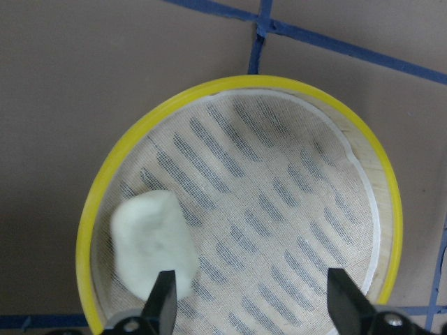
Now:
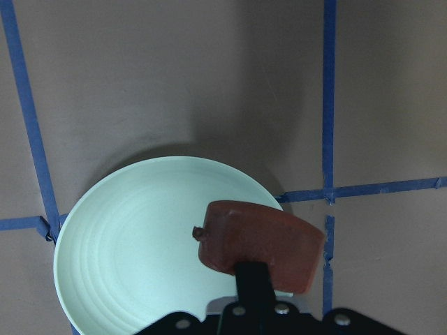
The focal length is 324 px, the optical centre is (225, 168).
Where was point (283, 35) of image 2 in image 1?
out of view
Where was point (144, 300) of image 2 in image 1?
out of view
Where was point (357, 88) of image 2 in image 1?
out of view
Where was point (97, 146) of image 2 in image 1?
out of view
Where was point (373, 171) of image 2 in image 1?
out of view
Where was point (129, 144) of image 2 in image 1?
out of view
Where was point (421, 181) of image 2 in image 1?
out of view
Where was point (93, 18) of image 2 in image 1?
out of view
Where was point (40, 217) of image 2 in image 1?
out of view
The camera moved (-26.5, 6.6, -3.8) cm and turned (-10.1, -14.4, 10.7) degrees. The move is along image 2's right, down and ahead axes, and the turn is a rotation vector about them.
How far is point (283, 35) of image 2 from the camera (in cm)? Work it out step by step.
Same point in image 1: out of view, so can't triangulate
Depth: about 25.8 cm
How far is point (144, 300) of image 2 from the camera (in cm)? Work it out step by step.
Same point in image 1: out of view, so can't triangulate
Depth: about 29.8 cm
